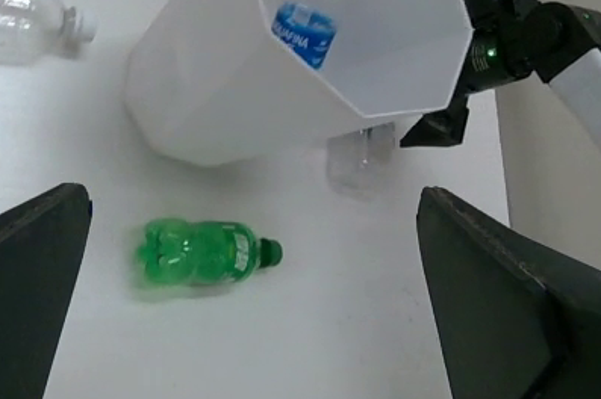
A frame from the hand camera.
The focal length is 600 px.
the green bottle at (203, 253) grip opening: 6 cm.
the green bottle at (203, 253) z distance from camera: 55 cm.
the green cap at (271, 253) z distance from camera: 63 cm.
